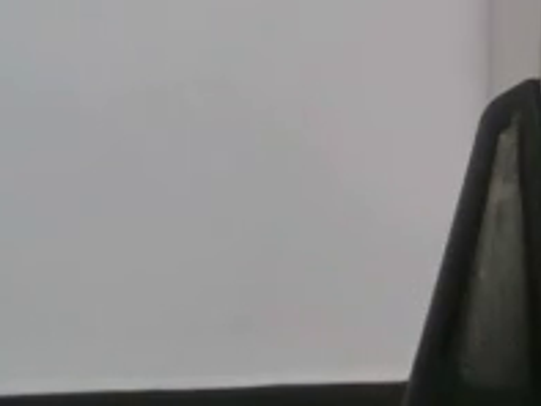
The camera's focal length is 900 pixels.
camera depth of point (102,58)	0.802 m
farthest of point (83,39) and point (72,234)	point (72,234)
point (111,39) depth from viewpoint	0.788 m
